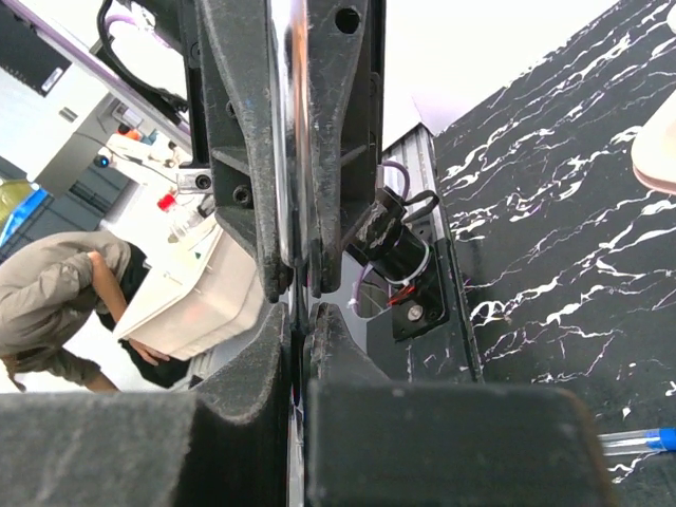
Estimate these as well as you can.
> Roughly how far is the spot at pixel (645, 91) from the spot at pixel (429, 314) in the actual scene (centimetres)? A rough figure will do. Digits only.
32
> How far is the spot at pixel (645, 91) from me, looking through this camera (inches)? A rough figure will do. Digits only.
18
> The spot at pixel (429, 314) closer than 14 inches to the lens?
Nope
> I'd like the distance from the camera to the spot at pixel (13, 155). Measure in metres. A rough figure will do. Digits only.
2.36
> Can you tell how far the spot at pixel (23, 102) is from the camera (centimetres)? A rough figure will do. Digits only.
239
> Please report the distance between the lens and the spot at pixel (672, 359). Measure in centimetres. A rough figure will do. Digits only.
31
